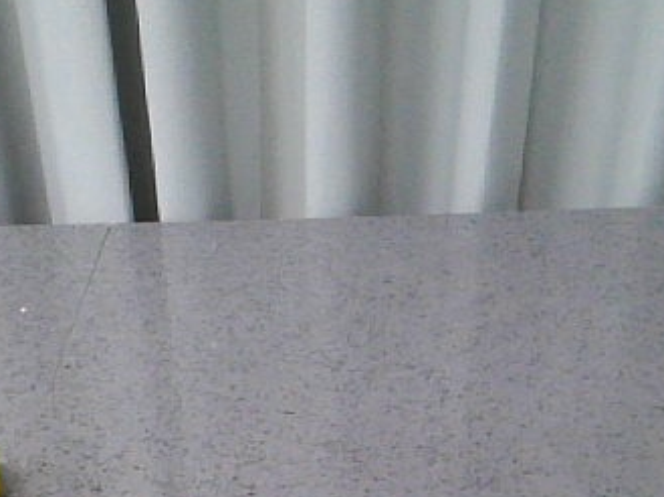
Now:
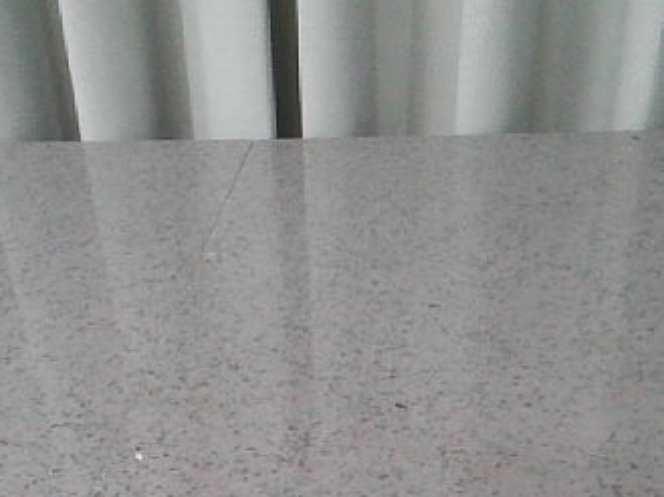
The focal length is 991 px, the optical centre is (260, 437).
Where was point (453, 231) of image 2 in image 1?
[305, 327]
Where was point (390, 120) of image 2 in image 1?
[244, 201]
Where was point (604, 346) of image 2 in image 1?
[446, 453]
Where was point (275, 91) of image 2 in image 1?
[129, 176]
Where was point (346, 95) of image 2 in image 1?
[199, 180]
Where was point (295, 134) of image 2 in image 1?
[151, 217]
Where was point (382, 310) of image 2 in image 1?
[240, 418]
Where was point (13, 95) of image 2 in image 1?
out of view
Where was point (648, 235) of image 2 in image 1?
[485, 329]
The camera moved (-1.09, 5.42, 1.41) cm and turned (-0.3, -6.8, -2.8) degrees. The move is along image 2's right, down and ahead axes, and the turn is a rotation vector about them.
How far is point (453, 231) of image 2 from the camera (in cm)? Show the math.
In image 1: (305, 327)
Lens distortion: small
Corrected for the turn = (305, 327) rotated by (0.3, 6.8, 2.8) degrees = (430, 326)
Parallax in y = 326 − 231 = 95 px
Pixels from centre = 326 − 437 = -111 px
Depth = (focal length × move down − pixels from centre × move ahead) / parallax = (991 × 5.42 − (-111) × 1.41) / 95 = (5371.22 − (-156.51)) / 95 = 5527.73 / 95 = 58.2 cm
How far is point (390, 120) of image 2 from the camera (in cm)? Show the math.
In image 1: (244, 201)
Lens distortion: small
Corrected for the turn = (244, 201) rotated by (0.3, 6.8, 2.8) degrees = (374, 196)
Parallax in y = 196 − 120 = 76 px
Pixels from centre = 196 − 437 = -241 px
Depth = (focal length × move down − pixels from centre × move ahead) / parallax = (991 × 5.42 − (-241) × 1.41) / 76 = (5371.22 − (-339.81)) / 76 = 5711.03 / 76 = 75.1 cm
